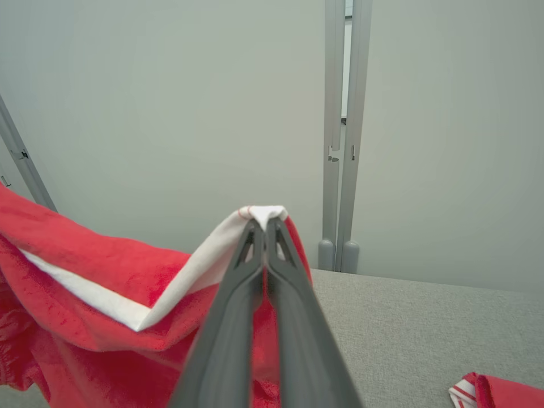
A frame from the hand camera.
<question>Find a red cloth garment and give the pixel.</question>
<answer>[80, 272]</answer>
